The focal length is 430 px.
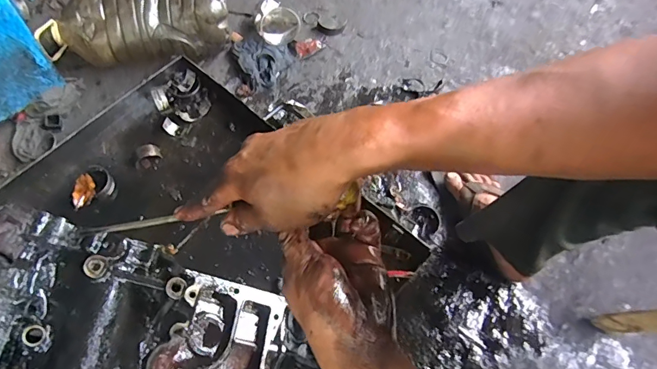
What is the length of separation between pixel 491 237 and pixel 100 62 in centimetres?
90.3

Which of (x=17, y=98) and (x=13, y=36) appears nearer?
(x=13, y=36)

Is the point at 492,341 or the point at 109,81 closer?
the point at 492,341

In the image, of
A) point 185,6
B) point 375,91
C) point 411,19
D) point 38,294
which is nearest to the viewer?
point 38,294

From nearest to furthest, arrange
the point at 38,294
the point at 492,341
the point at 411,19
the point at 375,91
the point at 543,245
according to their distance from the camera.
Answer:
the point at 38,294
the point at 543,245
the point at 492,341
the point at 375,91
the point at 411,19

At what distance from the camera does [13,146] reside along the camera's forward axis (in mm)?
884

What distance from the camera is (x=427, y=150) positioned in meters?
0.264

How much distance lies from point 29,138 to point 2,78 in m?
0.139

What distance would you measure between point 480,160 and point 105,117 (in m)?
0.909

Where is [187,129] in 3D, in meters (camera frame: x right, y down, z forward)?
(-0.309, -0.119, 0.923)

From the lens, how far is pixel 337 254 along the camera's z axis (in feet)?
1.124

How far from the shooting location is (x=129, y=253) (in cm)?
42.9

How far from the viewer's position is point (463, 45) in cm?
115.5

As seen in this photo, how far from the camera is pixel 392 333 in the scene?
306 millimetres

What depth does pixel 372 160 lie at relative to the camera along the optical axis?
0.261m

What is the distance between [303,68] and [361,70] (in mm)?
140

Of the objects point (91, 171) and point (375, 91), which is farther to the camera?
point (375, 91)

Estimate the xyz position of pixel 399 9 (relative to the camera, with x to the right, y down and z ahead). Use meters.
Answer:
(0.184, -0.464, 1.190)

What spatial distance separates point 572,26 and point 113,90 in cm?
118.9

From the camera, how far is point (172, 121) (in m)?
0.923

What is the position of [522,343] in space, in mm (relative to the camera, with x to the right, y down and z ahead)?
(343, 286, 805)

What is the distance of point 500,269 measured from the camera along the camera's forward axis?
0.856 m

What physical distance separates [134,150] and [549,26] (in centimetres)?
109.0
